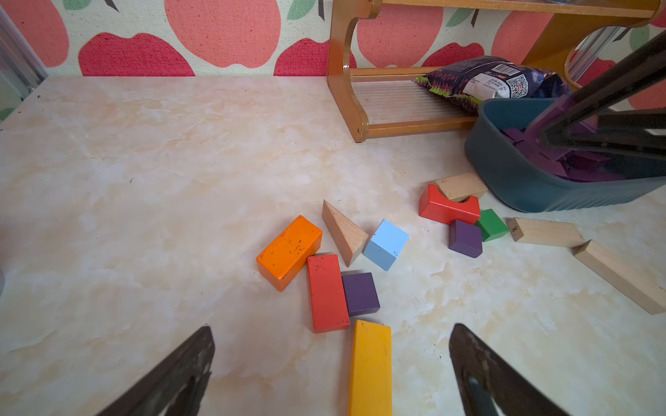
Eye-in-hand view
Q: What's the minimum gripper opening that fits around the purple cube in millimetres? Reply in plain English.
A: The true width of the purple cube is 28 millimetres.
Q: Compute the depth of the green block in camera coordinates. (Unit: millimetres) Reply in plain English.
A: The camera is separated from the green block by 264 millimetres.
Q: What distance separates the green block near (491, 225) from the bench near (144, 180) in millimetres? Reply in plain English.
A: The straight-line distance between the green block and the bench is 404 millimetres.
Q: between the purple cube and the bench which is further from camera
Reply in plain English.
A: Checking the purple cube against the bench, the farther from the camera turns out to be the bench.
